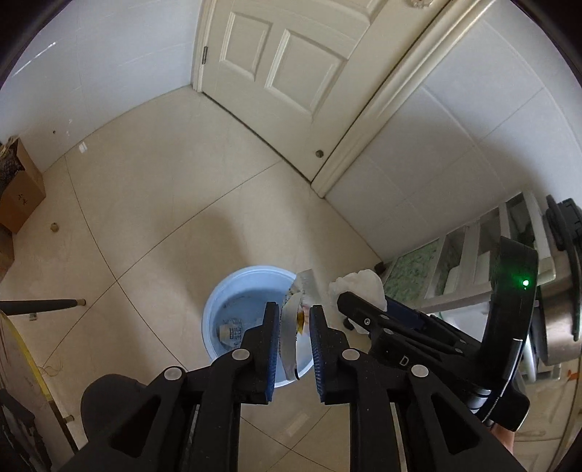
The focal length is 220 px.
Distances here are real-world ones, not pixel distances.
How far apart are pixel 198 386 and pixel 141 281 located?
2.054 feet

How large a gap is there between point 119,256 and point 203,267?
27.6 cm

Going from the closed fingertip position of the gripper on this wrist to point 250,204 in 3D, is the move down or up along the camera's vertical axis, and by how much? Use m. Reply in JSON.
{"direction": "up", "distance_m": 0.169}

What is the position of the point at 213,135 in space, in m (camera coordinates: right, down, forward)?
(-0.283, -0.413, 0.740)

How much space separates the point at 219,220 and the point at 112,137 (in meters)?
0.605

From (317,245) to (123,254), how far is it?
61.5 cm

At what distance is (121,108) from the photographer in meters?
0.574

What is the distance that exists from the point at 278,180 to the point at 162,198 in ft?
1.296

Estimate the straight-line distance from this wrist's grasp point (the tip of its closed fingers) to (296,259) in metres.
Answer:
0.574

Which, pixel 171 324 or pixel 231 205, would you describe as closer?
pixel 171 324

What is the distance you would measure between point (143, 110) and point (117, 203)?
45.2cm

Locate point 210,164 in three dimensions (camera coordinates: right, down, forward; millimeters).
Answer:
(-272, -279, 706)

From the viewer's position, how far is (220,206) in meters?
0.678

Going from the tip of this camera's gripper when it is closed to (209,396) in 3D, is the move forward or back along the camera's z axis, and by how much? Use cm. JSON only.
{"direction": "back", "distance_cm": 7.8}

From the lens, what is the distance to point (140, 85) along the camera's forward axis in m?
0.550

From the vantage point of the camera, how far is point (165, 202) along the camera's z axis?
628 millimetres

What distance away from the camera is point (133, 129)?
65.1 centimetres

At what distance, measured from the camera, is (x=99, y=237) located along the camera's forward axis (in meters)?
0.528

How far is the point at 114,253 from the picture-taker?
0.535 m

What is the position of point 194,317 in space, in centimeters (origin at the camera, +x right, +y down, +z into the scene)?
(-26.4, 19.7, 56.8)

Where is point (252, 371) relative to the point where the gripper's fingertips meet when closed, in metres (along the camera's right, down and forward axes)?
(-0.012, 0.008, -0.062)

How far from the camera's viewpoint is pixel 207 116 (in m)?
0.756

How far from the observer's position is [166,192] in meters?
0.637
